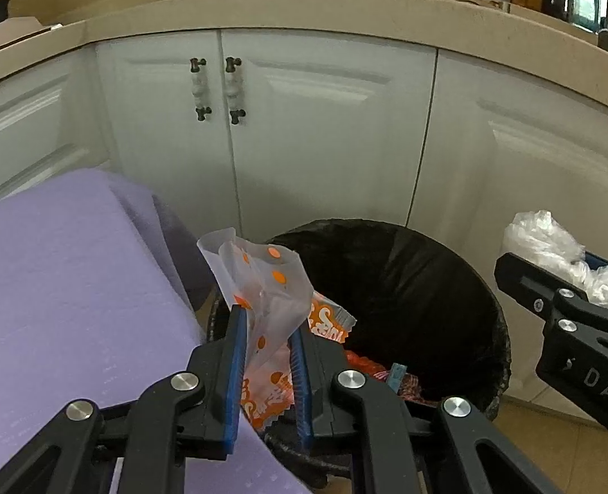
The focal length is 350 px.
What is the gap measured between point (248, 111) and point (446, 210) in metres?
0.359

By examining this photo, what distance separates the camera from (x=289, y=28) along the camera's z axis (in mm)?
414

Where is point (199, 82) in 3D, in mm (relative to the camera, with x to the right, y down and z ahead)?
(-175, -284, 527)

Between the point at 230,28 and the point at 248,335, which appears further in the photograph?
the point at 230,28

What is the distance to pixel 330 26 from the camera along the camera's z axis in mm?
375

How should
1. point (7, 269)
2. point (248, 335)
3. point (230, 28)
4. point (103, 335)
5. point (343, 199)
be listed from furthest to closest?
point (343, 199)
point (230, 28)
point (7, 269)
point (103, 335)
point (248, 335)

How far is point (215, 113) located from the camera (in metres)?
0.578

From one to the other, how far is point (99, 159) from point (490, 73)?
87.9 centimetres

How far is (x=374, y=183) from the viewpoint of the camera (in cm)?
52.3

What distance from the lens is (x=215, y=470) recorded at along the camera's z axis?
13.3cm

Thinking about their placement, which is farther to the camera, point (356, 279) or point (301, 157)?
point (301, 157)

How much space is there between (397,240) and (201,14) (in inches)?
17.63

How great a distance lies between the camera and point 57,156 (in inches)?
25.33

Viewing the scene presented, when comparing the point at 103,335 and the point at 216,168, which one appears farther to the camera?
the point at 216,168

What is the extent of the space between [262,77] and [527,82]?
15.22 inches

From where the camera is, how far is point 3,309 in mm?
184

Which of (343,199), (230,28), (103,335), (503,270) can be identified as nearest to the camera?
(503,270)

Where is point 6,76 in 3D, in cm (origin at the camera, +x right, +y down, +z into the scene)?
(-59.7, -34.5, 43.8)

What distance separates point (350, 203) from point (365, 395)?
50.9cm

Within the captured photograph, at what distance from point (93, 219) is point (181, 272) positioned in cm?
26.1

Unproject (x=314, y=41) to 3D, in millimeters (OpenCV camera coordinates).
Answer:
(21, -282, 417)

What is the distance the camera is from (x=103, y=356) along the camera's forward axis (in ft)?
0.565

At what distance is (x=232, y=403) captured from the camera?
0.242ft
